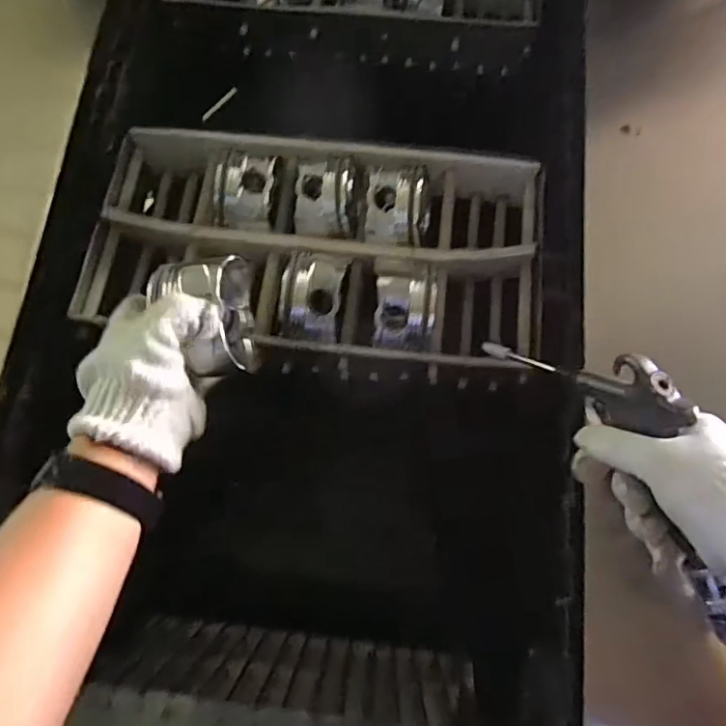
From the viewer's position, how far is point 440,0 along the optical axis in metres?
0.60

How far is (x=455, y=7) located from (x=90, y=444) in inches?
24.24

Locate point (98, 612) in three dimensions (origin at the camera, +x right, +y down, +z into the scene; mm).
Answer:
(-144, 136, 303)

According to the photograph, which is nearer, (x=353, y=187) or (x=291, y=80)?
(x=353, y=187)

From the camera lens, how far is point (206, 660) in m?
0.66

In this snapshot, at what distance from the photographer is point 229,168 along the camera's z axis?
0.51 metres

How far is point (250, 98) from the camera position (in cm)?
69.7

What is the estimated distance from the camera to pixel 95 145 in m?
0.59

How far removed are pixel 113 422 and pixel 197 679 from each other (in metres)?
0.44

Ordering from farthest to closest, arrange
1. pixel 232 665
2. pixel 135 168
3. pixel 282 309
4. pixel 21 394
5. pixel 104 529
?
pixel 232 665, pixel 135 168, pixel 21 394, pixel 282 309, pixel 104 529

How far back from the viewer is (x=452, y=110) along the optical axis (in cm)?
68.9

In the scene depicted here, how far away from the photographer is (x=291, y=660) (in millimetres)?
677

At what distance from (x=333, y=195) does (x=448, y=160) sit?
0.12 metres

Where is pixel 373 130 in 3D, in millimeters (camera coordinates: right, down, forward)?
(13, -299, 717)

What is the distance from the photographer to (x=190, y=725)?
536mm

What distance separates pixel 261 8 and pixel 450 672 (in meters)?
0.82

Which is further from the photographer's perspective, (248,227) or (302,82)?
(302,82)

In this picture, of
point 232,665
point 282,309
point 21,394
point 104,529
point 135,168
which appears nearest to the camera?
point 104,529

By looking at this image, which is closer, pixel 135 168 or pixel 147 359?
pixel 147 359

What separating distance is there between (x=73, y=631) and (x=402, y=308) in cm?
31.0

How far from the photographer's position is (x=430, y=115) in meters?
0.70

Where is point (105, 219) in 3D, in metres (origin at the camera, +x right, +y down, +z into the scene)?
(-0.247, -0.137, 0.533)

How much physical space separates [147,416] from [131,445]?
0.068 ft
